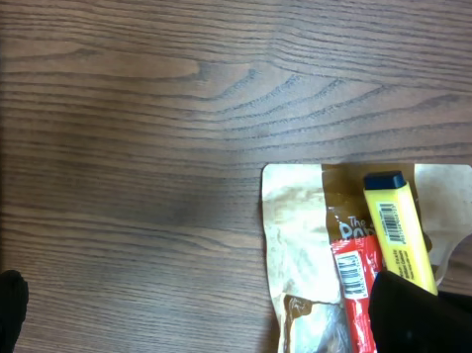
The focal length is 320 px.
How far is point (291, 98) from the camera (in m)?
0.232
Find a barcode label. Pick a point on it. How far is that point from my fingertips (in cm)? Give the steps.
Where the fingertips would meet: pixel (188, 289), depth ≈ 9.5 cm
Barcode label: pixel (388, 211), depth ≈ 20.6 cm
Forward = object depth - fingertip depth = 20.6 - 9.5 = 11.1 cm
Right of the fingertips ≈ 12.8 cm
Down from the fingertips ≈ -1.1 cm
Straight-line distance = √(forward² + right² + down²) = √(11.1² + 12.8² + (-1.1)²) = 17.0 cm
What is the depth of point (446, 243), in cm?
23.6
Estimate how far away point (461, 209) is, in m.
0.238
